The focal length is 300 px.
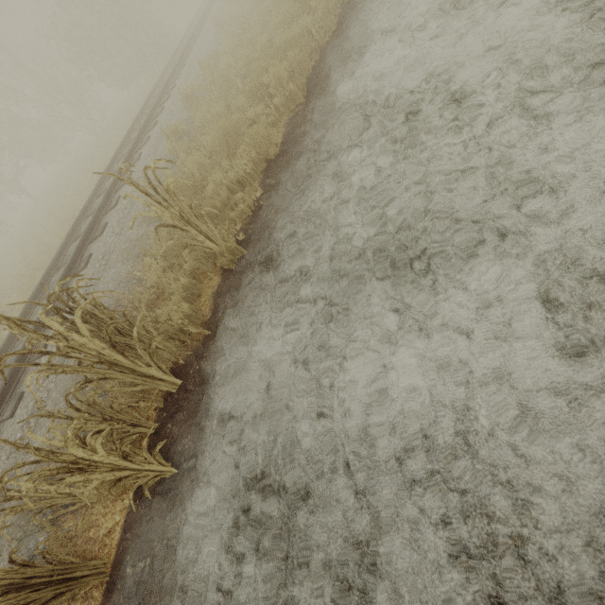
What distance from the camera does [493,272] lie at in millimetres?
2438

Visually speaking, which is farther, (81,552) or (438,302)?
(81,552)

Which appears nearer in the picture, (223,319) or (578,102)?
(578,102)

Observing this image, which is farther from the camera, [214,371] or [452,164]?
[214,371]

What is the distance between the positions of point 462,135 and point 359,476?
3.53 meters

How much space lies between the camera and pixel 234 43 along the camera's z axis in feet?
34.9

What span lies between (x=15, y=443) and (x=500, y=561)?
3695 millimetres

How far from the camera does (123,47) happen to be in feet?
61.5

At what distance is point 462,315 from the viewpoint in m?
2.41

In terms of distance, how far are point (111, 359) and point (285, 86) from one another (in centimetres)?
553

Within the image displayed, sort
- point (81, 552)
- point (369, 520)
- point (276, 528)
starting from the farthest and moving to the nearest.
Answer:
point (81, 552)
point (276, 528)
point (369, 520)

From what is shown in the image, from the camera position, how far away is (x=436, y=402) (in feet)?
7.29

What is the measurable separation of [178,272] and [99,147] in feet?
63.7

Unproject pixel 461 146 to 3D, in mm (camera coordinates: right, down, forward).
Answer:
(1697, -1657, 3223)

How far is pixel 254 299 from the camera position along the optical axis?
12.7 feet

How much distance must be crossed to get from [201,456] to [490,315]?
3011 mm

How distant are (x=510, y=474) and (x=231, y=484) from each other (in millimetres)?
2256

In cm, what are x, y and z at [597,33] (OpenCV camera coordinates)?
(287, -261, 294)

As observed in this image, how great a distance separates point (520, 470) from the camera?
1811 mm

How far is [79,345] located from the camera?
3.16 m

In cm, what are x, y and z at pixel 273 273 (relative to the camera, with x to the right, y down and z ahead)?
(-37, -37, 390)

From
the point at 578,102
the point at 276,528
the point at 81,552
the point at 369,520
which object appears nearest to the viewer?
the point at 369,520
